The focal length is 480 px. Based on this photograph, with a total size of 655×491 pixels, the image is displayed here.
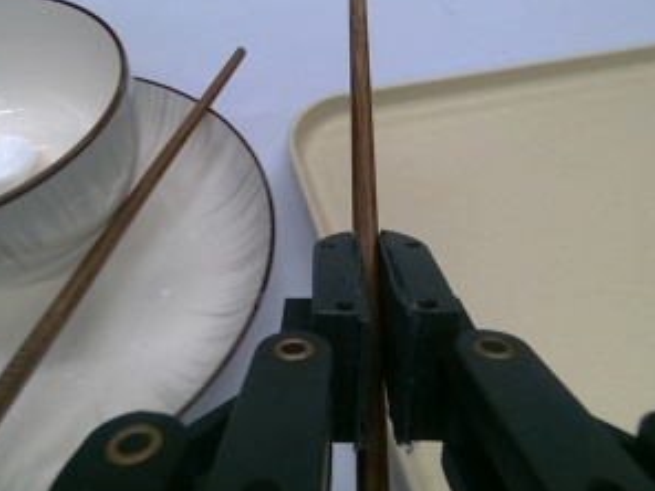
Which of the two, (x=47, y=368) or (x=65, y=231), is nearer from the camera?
(x=65, y=231)

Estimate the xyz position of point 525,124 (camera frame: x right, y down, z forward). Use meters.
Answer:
(0.103, -0.063, 0.252)

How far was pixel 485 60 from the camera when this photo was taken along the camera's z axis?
28.5cm

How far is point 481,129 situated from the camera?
0.814 feet

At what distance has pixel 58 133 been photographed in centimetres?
19.2

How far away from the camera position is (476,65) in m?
0.28

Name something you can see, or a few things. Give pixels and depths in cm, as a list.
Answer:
- thin brown wooden chopstick [361,147]: 12.4 cm

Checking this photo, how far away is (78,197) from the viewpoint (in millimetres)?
137

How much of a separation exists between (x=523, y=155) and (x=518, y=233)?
0.05m

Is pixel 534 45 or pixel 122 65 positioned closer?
pixel 122 65

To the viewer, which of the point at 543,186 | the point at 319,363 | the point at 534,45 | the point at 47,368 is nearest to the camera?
the point at 319,363

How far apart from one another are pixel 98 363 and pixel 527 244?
176mm

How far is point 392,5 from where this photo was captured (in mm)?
314

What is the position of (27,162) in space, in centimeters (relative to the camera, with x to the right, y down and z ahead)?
(-11.9, -3.3, 18.7)

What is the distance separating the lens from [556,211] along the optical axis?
22.0 cm

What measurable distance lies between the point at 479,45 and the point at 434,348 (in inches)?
10.53

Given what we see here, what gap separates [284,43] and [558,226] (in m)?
0.18

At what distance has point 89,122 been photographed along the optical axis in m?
0.19
